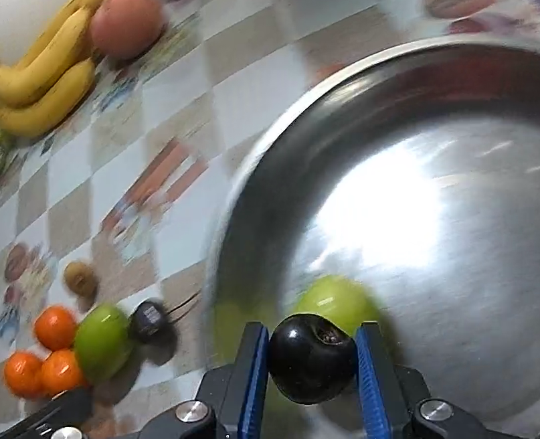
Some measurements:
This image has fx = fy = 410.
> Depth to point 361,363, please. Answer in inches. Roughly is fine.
About 4 inches.
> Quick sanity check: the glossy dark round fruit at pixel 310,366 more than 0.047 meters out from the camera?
Yes.
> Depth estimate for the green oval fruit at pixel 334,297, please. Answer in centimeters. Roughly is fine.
About 16 centimeters.
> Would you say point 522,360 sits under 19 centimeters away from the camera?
Yes.
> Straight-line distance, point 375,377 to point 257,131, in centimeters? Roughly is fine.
About 19 centimeters.
